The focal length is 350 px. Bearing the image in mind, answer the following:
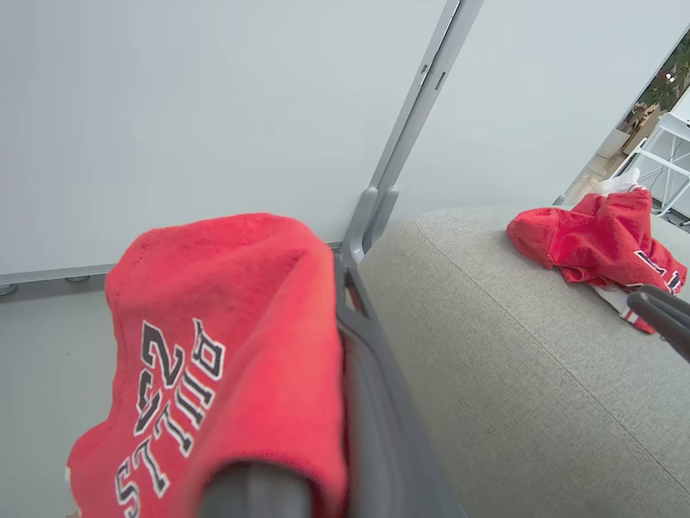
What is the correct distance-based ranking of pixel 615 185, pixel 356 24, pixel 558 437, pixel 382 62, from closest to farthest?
1. pixel 558 437
2. pixel 615 185
3. pixel 356 24
4. pixel 382 62

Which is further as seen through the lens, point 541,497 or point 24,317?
point 24,317

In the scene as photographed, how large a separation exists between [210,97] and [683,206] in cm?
407.9

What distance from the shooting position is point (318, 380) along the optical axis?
2.63 inches

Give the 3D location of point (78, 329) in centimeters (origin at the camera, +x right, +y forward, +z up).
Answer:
(-42.8, 53.0, -11.4)

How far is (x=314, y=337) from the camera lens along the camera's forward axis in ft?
0.244

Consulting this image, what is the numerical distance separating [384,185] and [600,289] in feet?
1.589

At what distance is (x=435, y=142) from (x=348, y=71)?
0.312m

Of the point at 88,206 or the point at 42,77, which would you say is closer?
the point at 42,77

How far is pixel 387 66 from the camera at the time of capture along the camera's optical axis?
1.995 feet

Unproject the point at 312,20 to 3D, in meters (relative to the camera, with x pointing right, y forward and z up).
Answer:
(-0.046, 0.484, 0.342)

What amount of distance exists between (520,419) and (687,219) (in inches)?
155.57

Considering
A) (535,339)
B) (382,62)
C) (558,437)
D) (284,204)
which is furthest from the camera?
(284,204)

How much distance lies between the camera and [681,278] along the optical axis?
430 mm

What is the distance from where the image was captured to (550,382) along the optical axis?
0.366m

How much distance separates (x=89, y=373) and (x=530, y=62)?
1.050 meters

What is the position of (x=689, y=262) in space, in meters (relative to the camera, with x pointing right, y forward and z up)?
(0.666, 0.694, -0.006)

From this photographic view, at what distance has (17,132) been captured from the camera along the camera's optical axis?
14.60 inches

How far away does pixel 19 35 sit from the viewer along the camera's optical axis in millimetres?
319

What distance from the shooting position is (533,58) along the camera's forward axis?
78.8 centimetres

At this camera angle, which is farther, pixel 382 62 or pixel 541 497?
pixel 382 62

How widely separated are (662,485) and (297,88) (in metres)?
0.625

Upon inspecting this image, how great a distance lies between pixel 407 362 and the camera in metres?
0.478
